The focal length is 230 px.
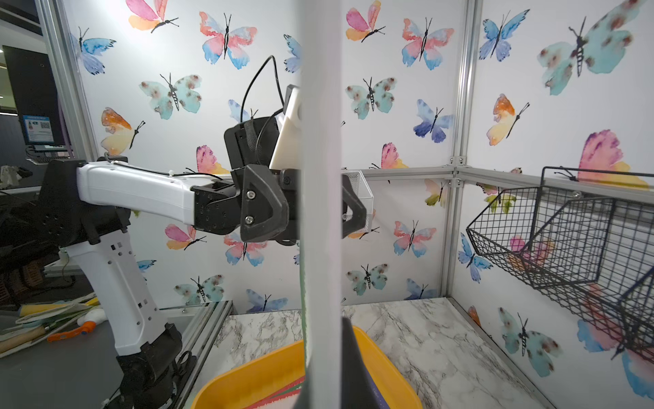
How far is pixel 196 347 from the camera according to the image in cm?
58.5

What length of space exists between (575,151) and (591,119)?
0.052 metres

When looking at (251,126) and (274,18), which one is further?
(274,18)

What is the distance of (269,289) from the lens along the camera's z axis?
769mm

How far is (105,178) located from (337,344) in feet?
1.324

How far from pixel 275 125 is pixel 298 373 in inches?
18.95

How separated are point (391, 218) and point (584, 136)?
0.457m

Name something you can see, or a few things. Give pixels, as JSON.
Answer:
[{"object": "screen", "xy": [38, 128]}]

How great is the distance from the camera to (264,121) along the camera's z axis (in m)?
0.270

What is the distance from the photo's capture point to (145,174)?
12.17 inches

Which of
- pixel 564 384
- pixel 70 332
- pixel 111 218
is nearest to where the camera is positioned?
pixel 111 218

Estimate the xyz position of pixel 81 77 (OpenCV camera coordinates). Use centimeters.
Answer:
(-62.4, -29.6, 57.7)

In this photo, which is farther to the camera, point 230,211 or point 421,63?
point 421,63

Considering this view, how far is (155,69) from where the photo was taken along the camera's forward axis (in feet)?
1.960

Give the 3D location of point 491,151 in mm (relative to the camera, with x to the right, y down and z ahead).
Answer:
(421, -124, 593)

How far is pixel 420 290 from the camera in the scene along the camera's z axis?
0.808 metres

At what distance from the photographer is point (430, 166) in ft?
2.355

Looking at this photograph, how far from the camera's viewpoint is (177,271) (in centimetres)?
71.3
